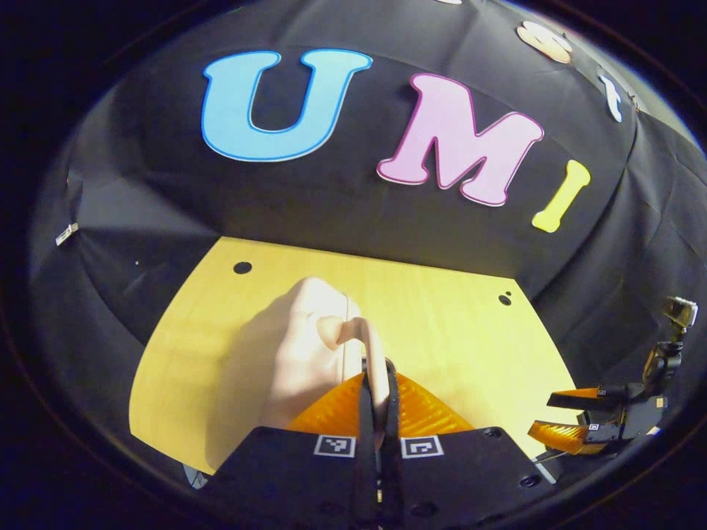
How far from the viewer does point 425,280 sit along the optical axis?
2.352ft

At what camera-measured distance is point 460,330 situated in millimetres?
572

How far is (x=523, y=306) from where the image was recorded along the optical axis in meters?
0.690

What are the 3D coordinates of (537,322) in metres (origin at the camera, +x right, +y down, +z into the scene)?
(0.641, 0.230, 0.631)

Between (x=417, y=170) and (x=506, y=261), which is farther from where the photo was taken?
(x=506, y=261)

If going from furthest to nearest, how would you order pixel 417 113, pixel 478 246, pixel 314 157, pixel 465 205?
pixel 478 246, pixel 465 205, pixel 314 157, pixel 417 113

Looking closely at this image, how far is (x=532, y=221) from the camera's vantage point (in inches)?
22.50

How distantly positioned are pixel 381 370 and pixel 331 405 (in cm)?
3.7

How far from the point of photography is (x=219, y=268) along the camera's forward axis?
61.3 centimetres

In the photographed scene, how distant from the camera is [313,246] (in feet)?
2.300

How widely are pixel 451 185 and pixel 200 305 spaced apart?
2.274 feet

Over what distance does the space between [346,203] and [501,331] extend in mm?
597

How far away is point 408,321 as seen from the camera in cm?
57.6

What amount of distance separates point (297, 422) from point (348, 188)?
525 mm

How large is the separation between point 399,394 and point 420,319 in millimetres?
510

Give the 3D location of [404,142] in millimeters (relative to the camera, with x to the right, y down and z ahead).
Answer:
(96, -289, 425)

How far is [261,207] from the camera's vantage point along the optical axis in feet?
1.892

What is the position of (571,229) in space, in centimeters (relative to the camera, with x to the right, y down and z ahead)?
(76.9, -15.7, 57.6)

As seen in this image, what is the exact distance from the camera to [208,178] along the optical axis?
0.482 metres

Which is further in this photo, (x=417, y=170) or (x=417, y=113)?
(x=417, y=170)

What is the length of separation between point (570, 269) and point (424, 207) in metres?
0.787

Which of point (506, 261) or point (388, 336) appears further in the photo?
point (506, 261)

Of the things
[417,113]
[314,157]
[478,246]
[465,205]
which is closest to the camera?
[417,113]
